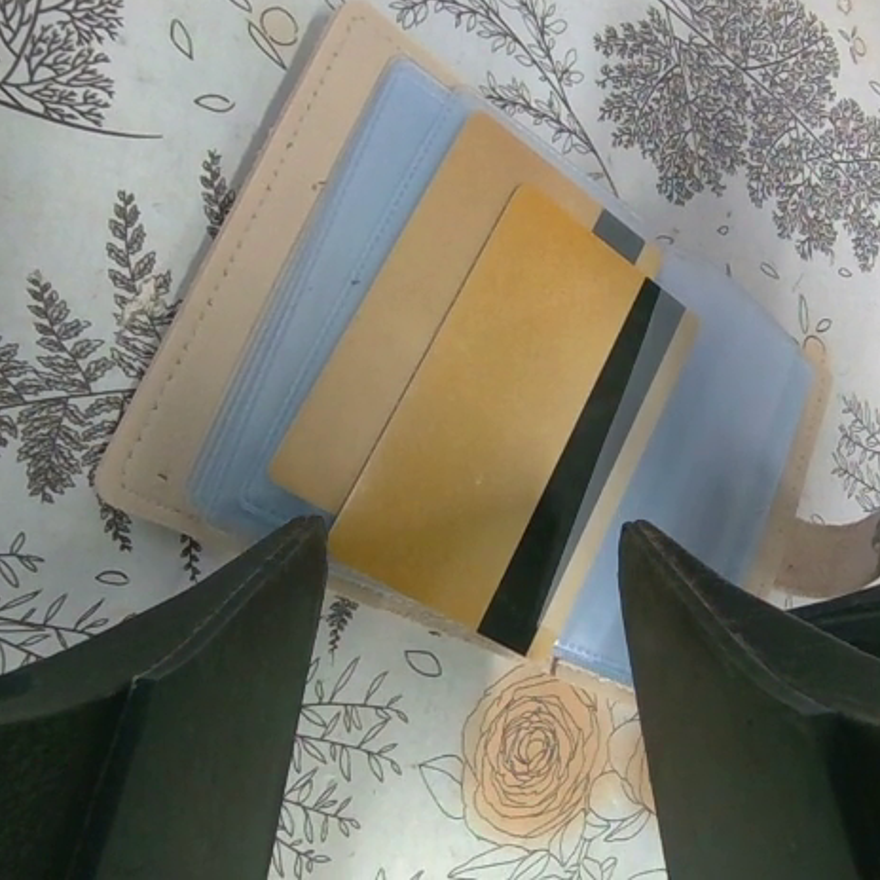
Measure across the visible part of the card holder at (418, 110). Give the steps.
Actual span ≈ 9.7 cm
Edge pixels: (240, 531), (423, 73)
Span in the image = √((423 − 240)² + (531 − 73)²) = 493 px
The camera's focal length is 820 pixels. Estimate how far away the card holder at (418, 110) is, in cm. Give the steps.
Distance = focal length × actual span / span in the image = 820 × 9.7 / 493 = 16.1 cm
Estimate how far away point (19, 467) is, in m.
0.132
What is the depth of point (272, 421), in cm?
14.8
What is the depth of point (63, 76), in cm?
13.8
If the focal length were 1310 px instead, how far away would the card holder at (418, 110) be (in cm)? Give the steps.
Distance = focal length × actual span / span in the image = 1310 × 9.7 / 493 = 25.8 cm
